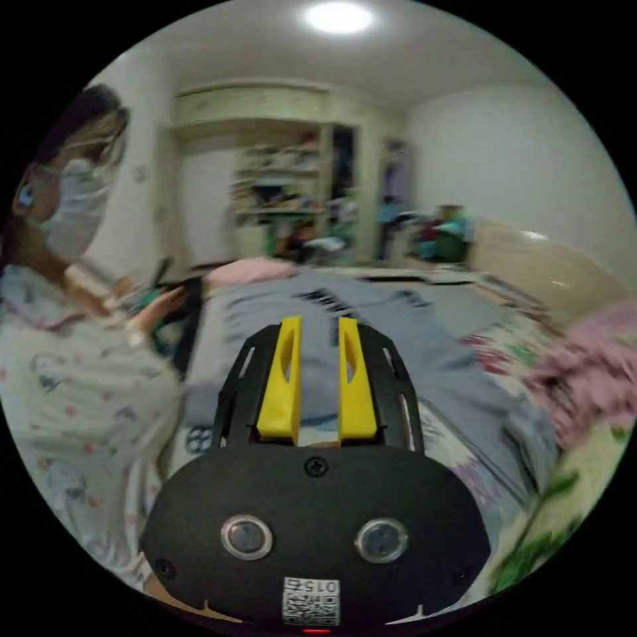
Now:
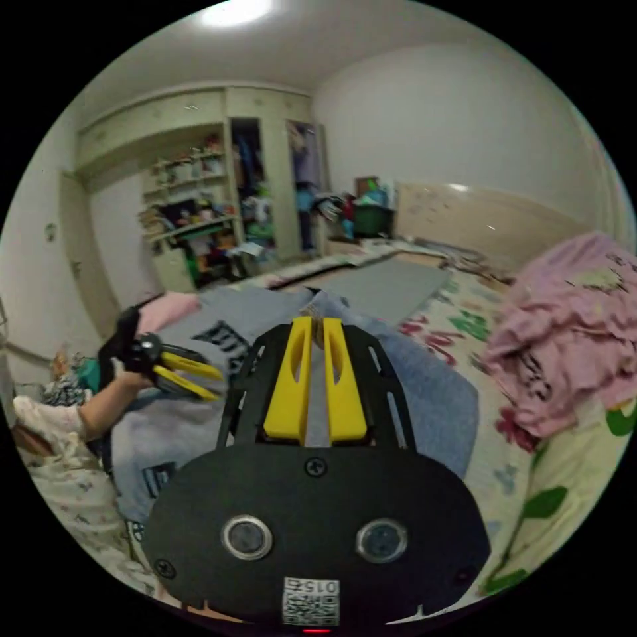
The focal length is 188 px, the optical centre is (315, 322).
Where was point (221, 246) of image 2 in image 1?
[300, 235]
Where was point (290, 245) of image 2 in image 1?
[365, 251]
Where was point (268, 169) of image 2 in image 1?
[358, 177]
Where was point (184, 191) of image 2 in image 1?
[275, 177]
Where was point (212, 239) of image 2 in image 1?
[293, 226]
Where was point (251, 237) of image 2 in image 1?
[329, 235]
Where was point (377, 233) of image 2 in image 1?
[452, 260]
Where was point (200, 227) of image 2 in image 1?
[283, 213]
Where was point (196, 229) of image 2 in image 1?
[280, 213]
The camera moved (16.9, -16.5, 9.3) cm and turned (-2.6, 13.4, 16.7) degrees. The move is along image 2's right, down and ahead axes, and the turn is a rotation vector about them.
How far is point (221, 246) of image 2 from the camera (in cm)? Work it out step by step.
Same point in image 1: (300, 235)
Lens distortion: too large to triangulate
Depth by eye ≈ 313.8 cm
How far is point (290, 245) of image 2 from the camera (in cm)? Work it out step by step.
Same point in image 1: (365, 251)
Lens distortion: small
Without the rotation = (365, 251) rotated by (2.6, -13.4, -16.7) degrees = (298, 238)
Parallax in x = 298 - 290 = 8 px, too small to triangulate
Depth by eye ≈ 381.6 cm
